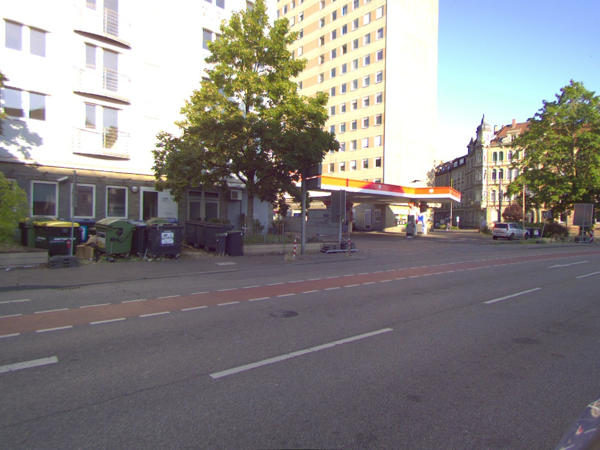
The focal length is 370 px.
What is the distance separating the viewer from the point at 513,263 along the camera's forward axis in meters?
14.6

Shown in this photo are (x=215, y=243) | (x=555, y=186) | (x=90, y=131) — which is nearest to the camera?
(x=215, y=243)

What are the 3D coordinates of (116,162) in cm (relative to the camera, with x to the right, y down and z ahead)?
(-929, -304, 1881)

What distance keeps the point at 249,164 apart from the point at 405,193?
2088cm

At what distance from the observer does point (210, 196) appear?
22.4 metres

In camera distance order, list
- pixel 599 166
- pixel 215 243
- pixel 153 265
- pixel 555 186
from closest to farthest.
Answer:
1. pixel 153 265
2. pixel 215 243
3. pixel 599 166
4. pixel 555 186

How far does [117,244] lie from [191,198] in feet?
26.4

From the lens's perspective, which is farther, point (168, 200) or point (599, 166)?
point (599, 166)

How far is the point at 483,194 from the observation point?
7711 centimetres

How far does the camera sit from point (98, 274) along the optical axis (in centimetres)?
1105

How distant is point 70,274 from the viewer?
10758mm

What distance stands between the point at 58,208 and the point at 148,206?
19.5ft

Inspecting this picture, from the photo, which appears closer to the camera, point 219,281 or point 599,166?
point 219,281

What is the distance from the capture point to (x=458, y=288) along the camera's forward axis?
351 inches

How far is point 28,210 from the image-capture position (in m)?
16.5

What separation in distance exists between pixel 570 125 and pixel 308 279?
139 ft

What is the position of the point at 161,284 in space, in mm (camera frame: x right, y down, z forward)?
(-3523, 1457, 9480)

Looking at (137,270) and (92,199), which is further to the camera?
(92,199)

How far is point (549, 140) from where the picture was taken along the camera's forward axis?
149ft

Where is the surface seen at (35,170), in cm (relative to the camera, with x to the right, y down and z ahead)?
(-1178, -236, 1662)

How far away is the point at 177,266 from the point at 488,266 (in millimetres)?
11014

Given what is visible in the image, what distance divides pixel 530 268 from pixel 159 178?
17748mm

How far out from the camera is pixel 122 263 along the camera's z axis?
12874mm
